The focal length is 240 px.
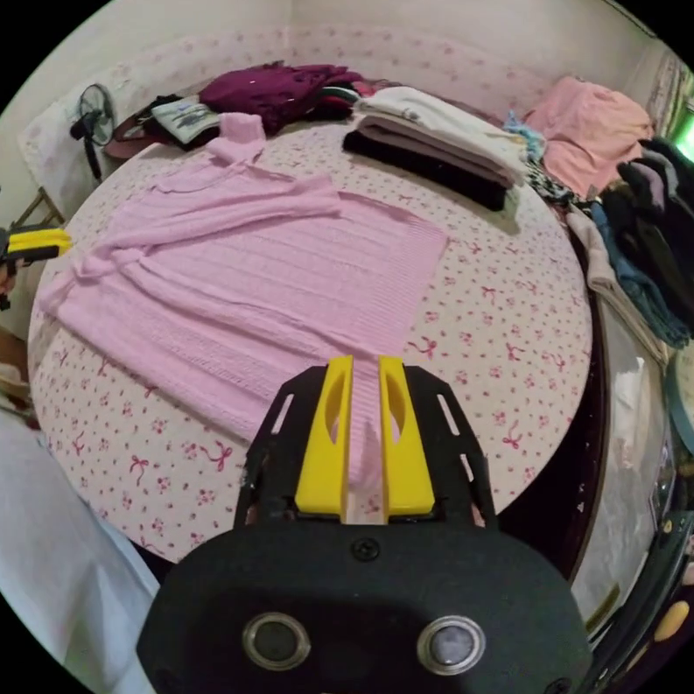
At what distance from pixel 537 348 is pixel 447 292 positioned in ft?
0.550

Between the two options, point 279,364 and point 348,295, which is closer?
point 279,364

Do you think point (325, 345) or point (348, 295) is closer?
point (325, 345)

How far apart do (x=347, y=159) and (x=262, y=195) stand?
23.5cm

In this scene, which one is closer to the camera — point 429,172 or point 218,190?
point 218,190

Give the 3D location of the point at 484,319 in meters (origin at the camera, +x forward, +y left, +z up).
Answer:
(0.313, -0.194, 0.041)

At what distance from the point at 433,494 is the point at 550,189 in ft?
4.408

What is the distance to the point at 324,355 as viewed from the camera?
0.831ft

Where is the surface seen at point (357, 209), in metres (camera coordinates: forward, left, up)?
(0.375, -0.015, 0.229)

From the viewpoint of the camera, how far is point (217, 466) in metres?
0.215

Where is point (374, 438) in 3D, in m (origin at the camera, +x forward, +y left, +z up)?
(0.227, -0.026, -0.089)

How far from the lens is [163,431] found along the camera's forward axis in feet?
0.729

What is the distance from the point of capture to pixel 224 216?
35.2cm

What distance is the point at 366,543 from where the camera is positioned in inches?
1.72

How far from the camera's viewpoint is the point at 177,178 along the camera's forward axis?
0.409m

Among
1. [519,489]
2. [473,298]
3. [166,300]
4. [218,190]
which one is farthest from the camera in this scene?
[218,190]

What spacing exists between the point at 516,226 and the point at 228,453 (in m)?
0.666

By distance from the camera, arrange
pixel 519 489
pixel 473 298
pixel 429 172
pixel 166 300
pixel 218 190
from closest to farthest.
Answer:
pixel 519 489 → pixel 166 300 → pixel 473 298 → pixel 218 190 → pixel 429 172

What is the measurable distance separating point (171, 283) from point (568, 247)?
0.840m

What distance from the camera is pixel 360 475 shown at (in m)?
0.209

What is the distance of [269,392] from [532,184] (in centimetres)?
121.0

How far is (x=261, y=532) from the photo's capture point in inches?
1.78

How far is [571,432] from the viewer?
10.37 inches
